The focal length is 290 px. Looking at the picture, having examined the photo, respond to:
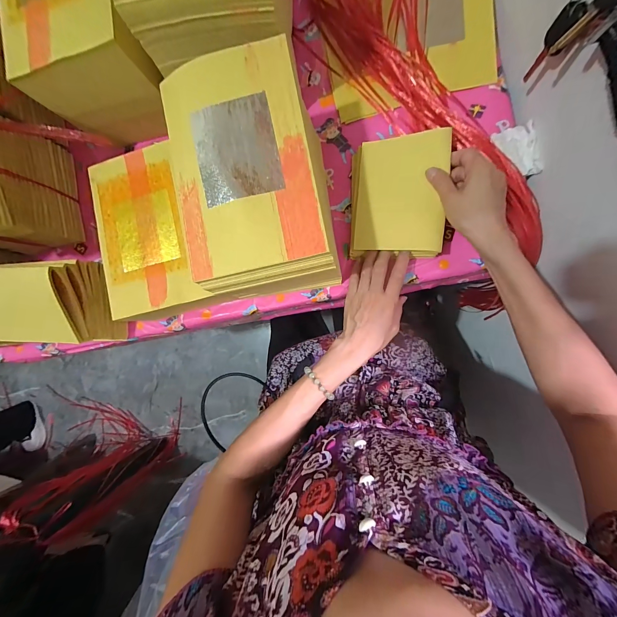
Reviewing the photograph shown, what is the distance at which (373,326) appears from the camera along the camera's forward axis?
0.398m

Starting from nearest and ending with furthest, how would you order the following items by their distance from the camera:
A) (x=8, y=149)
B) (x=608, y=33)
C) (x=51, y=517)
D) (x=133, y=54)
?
1. (x=608, y=33)
2. (x=133, y=54)
3. (x=8, y=149)
4. (x=51, y=517)

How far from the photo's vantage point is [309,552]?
0.205 metres

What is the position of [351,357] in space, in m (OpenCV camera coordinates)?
(0.059, 0.067, 0.396)

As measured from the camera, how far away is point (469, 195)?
13.02 inches

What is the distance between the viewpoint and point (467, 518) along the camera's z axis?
0.204 meters

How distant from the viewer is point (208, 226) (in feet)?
1.047

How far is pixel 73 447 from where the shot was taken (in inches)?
49.85

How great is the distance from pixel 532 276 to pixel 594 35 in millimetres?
220

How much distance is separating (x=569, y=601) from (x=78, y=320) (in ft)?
1.833

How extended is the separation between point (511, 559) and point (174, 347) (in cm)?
131.1

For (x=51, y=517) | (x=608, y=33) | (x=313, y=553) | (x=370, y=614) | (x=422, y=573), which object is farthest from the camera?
(x=51, y=517)

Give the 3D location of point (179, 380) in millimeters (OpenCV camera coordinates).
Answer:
(-579, 321, 1301)

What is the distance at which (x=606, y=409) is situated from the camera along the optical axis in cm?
28.1

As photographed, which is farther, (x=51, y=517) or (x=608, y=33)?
(x=51, y=517)

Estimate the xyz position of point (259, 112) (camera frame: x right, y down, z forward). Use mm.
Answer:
(-52, -208, 308)

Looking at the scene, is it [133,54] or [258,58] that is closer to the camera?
[258,58]

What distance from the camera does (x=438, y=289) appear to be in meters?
0.928

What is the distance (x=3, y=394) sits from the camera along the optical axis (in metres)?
1.365

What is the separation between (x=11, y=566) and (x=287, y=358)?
118.2 centimetres

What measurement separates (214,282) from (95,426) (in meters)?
1.438

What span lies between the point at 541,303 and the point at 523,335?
0.155 ft
